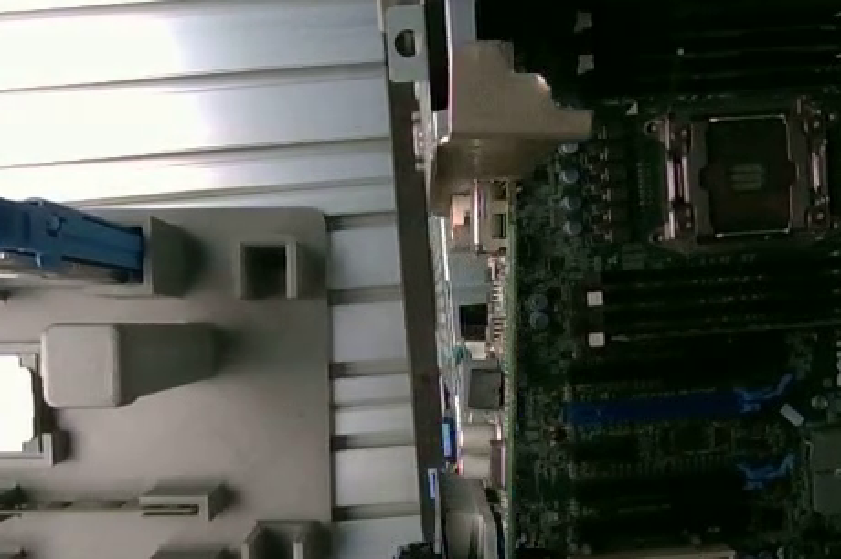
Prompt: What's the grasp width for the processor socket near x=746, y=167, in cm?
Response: 8.4 cm

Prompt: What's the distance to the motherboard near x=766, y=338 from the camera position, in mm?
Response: 376 mm

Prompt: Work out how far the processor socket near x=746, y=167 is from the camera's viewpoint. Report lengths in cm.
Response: 36.6 cm

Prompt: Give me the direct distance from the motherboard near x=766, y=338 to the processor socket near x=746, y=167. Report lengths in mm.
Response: 89 mm

